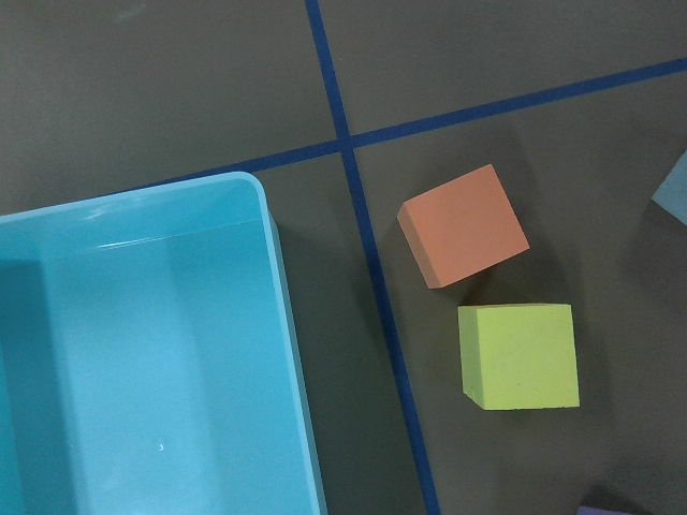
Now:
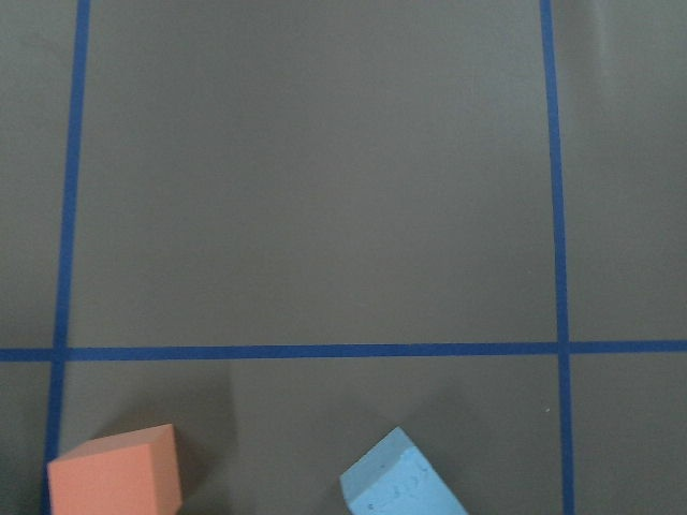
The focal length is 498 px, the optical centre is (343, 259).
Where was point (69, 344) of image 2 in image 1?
[351, 132]
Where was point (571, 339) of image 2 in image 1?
out of view
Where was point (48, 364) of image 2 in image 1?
[339, 154]
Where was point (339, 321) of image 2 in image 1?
[606, 48]
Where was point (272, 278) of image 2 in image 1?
[526, 22]
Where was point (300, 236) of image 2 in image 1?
out of view
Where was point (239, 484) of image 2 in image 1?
[553, 225]
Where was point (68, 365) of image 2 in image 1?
[357, 151]
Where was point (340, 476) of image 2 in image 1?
[653, 196]
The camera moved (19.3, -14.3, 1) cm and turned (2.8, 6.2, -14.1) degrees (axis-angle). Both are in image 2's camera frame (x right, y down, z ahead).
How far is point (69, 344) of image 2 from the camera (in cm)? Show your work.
Match in image 1: (351, 132)
Lens distortion: small
With the camera's turn undone = (351, 132) rotated by (-2.8, -6.2, 14.1) degrees = (325, 156)
Parallax in x = 325 - 69 = 256 px
Pixels from centre = 325 - 343 = -18 px
Depth = (focal length * move right - pixels from centre * move ahead) / parallax = (498 * 19.3 - (-18) * 1) / 256 = (9611.4 - (-18)) / 256 = 9629.4 / 256 = 37.6 cm
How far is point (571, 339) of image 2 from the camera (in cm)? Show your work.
Match in image 1: out of view, so can't triangulate
Depth by eye ≈ 41.8 cm
